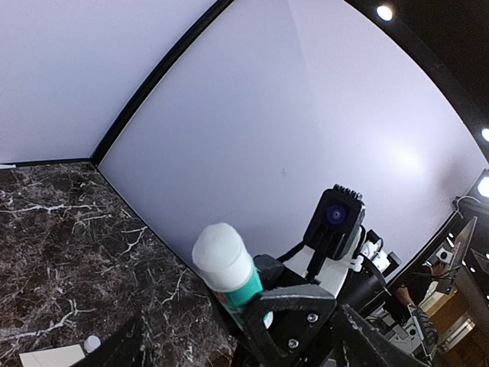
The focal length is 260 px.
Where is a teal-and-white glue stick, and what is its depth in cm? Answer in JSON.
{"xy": [223, 261], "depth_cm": 10.0}
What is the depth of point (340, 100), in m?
0.690
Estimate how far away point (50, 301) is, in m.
0.340
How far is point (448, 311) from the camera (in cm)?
331.2
